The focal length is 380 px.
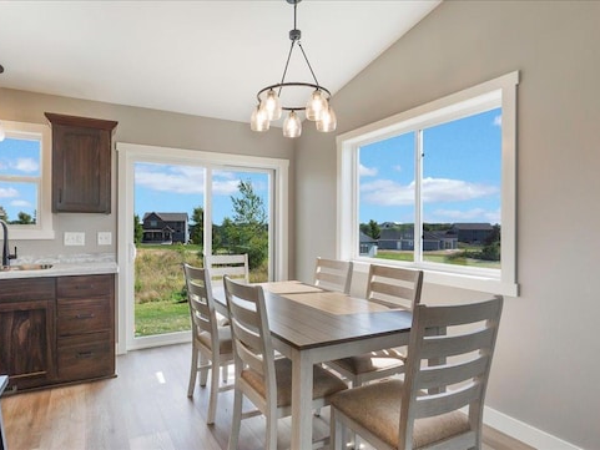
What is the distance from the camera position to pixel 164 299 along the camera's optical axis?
149 inches

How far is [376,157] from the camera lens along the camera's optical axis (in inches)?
142

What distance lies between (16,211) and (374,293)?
3.08 meters

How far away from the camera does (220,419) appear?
237 centimetres

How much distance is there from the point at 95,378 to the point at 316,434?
1.79m

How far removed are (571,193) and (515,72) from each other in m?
0.79

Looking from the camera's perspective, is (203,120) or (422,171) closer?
(422,171)

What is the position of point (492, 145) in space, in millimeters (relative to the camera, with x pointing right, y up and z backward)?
(1272, 535, -2675)

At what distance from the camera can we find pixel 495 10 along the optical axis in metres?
2.50

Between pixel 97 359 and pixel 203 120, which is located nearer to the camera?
pixel 97 359

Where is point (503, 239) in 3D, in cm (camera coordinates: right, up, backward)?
(124, -9, -248)

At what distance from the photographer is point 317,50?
315cm

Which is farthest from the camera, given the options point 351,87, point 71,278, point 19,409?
point 351,87

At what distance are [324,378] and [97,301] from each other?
1971 millimetres

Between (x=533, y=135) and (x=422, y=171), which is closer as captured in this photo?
(x=533, y=135)

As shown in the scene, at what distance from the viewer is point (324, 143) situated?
399 cm

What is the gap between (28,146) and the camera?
123 inches

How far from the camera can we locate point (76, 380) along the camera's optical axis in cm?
273

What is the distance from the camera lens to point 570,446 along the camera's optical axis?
7.06ft

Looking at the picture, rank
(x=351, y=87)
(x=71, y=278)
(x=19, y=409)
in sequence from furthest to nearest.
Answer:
(x=351, y=87)
(x=71, y=278)
(x=19, y=409)

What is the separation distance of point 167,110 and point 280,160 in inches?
53.2

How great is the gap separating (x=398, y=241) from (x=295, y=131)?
5.05 feet

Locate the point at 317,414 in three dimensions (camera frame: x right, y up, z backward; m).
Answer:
(0.11, -1.23, -2.47)
